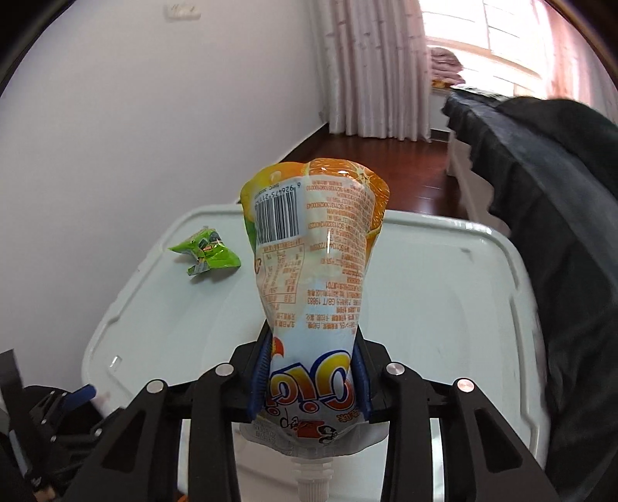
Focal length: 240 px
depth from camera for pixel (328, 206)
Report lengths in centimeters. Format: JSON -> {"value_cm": 9.5}
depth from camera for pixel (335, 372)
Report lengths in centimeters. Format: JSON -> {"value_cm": 7.8}
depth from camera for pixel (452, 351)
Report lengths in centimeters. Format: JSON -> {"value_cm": 20.9}
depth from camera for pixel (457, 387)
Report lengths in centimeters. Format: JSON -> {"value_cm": 5.9}
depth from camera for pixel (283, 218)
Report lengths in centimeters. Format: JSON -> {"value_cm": 9.7}
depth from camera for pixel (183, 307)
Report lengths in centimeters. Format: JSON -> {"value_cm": 30.2}
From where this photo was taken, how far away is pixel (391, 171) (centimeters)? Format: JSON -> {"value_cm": 126.2}
